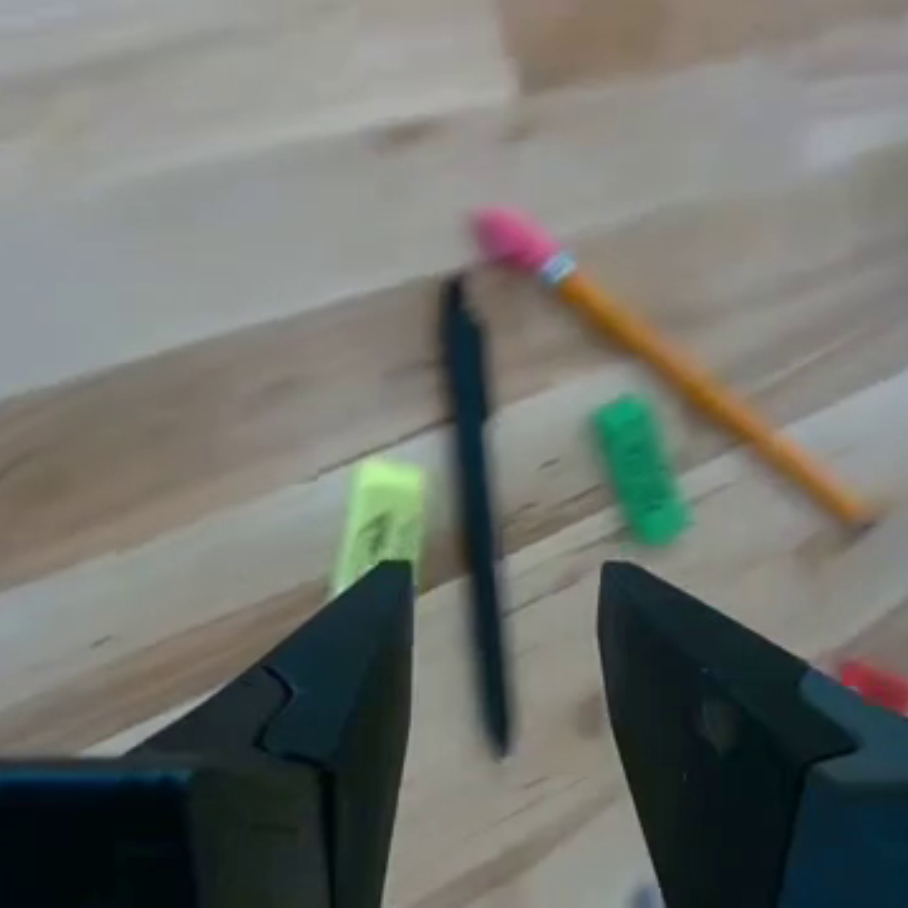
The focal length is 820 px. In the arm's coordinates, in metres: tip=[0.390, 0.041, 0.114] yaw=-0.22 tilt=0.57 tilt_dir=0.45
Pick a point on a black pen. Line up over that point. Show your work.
Black pen: pixel (475, 505)
Going straight down, the gripper lands at: (274, 528)
Gap right in the picture ≈ 0.061 m
Gap up in the picture ≈ 0.004 m
Picture right, in the arm's axes = (cos(yaw), sin(yaw)) = (cos(-0.22), sin(-0.22)) = (0.976, -0.218)
Picture up, in the arm's axes = (-sin(yaw), cos(yaw)) = (0.218, 0.976)
Move = gap right * picture right + gap up * picture up = 0.061 * (0.976, -0.218) + 0.004 * (0.218, 0.976) = (0.060, -0.009) m
New position = tip + move = (0.390, 0.041) + (0.060, -0.009) = (0.450, 0.032) m
Length of the move = sqrt(0.060^2 + (-0.009)^2) = 0.061 m
Lined up before moving (within 0.02 m)? 0.061 >= 0.02, so no
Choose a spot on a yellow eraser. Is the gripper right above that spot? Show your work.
Yellow eraser: pixel (379, 520)
Going straight down, the gripper lands at: (274, 528)
Gap right in the picture ≈ 0.031 m
Gap up in the picture ≈ 0.001 m
Picture right, in the arm's axes = (cos(yaw), sin(yaw)) = (cos(-0.22), sin(-0.22)) = (0.976, -0.218)
Picture up, in the arm's axes = (-sin(yaw), cos(yaw)) = (0.218, 0.976)
Move = gap right * picture right + gap up * picture up = 0.031 * (0.976, -0.218) + 0.001 * (0.218, 0.976) = (0.030, -0.006) m
New position = tip + move = (0.390, 0.041) + (0.030, -0.006) = (0.420, 0.035) m
Length of the move = sqrt(0.030^2 + (-0.006)^2) = 0.031 m
Lined up (within 0.02 m)? 0.031 >= 0.02, so no
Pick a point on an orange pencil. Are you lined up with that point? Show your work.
Orange pencil: pixel (692, 384)
Going straight down, the gripper lands at: (274, 528)
Gap right in the picture ≈ 0.145 m
Gap up in the picture ≈ 0.044 m
Picture right, in the arm's axes = (cos(yaw), sin(yaw)) = (cos(-0.22), sin(-0.22)) = (0.976, -0.218)
Picture up, in the arm's axes = (-sin(yaw), cos(yaw)) = (0.218, 0.976)
Move = gap right * picture right + gap up * picture up = 0.145 * (0.976, -0.218) + 0.044 * (0.218, 0.976) = (0.151, 0.011) m
New position = tip + move = (0.390, 0.041) + (0.151, 0.011) = (0.541, 0.052) m
Length of the move = sqrt(0.151^2 + 0.011^2) = 0.151 m
Lined up (within 0.02 m)? 0.151 >= 0.02, so no
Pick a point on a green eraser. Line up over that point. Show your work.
Green eraser: pixel (641, 470)
Going straight down, the gripper lands at: (274, 528)
Gap right in the picture ≈ 0.124 m
Gap up in the picture ≈ 0.014 m
Picture right, in the arm's axes = (cos(yaw), sin(yaw)) = (cos(-0.22), sin(-0.22)) = (0.976, -0.218)
Picture up, in the arm's axes = (-sin(yaw), cos(yaw)) = (0.218, 0.976)
Move = gap right * picture right + gap up * picture up = 0.124 * (0.976, -0.218) + 0.014 * (0.218, 0.976) = (0.124, -0.013) m
New position = tip + move = (0.390, 0.041) + (0.124, -0.013) = (0.514, 0.028) m
Length of the move = sqrt(0.124^2 + (-0.013)^2) = 0.125 m
Lined up before moving (within 0.02 m)? 0.125 >= 0.02, so no
